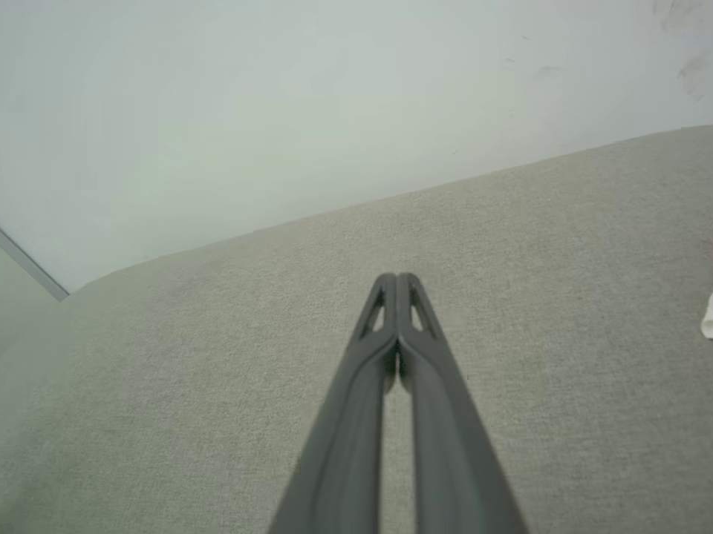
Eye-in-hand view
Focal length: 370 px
**Question:** Need depth of the surface at [522, 233] from the camera. Report lengths in cm. Just the number.
**Answer:** 32

**Question:** I want to know how far the surface at [159, 55] is from the camera. Report lengths in cm. Just the number.
**Answer:** 61

**Question:** what's the real distance the surface at [23, 162] to the surface at [20, 413]
Report lengths in cm. Just the number.
**Answer:** 64

**Question:** Depth check: is the surface at [23, 162] in front of the surface at [385, 99] from the camera's point of view? (yes/no)
**Answer:** no

**Question:** The surface at [20, 413] vs the surface at [668, 484]: is the first one farther from the camera? (yes/no)
**Answer:** yes

**Question:** Range to the surface at [287, 437]? Report lengths in cm. Just the number.
**Answer:** 25

